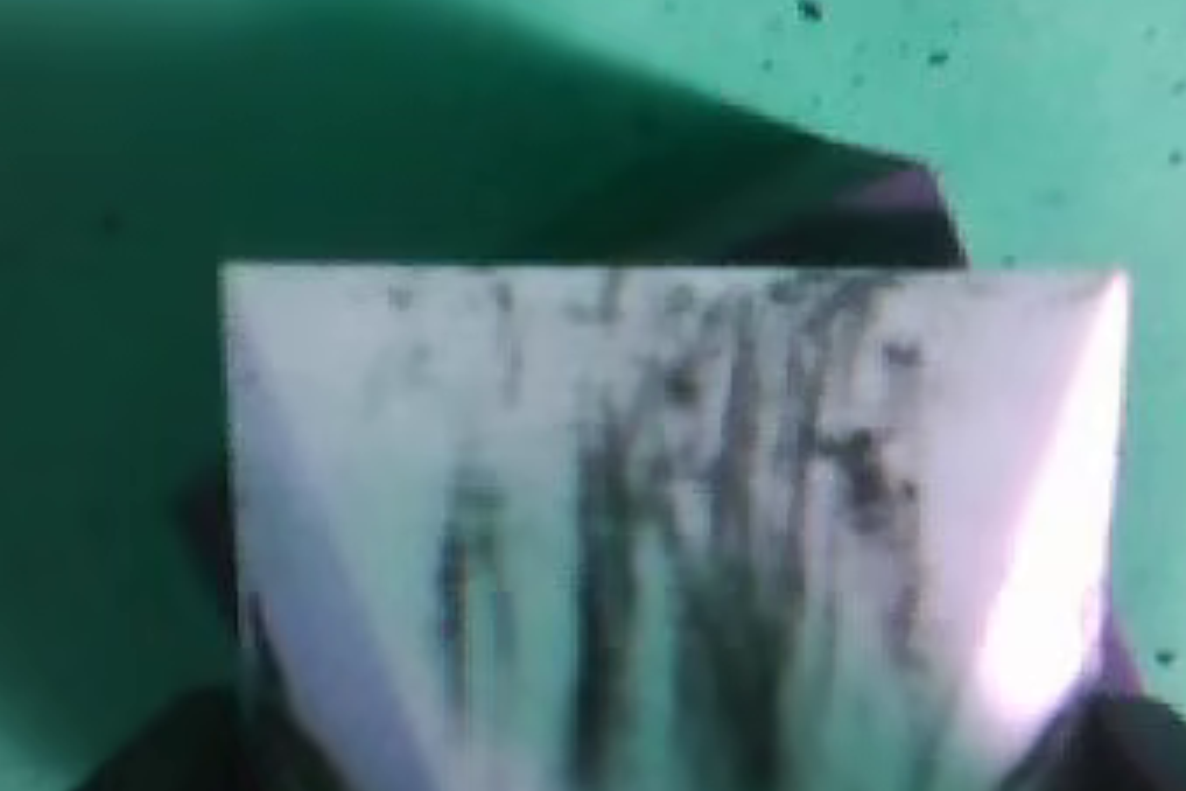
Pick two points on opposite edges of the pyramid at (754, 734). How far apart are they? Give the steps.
Actual span ≈ 4.9 cm
Edges: (260, 734), (1072, 734)
Span in the image = 1072 - 260 = 812 px
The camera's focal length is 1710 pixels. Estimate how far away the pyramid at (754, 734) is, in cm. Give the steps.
Depth = focal length × actual span / span in the image = 1710 × 4.9 / 812 = 10.3 cm
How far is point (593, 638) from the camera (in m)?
0.097
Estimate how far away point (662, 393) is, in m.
0.099
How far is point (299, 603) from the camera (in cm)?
10.1
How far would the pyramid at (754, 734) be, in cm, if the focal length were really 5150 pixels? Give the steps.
Depth = focal length × actual span / span in the image = 5150 × 4.9 / 812 = 31.1 cm
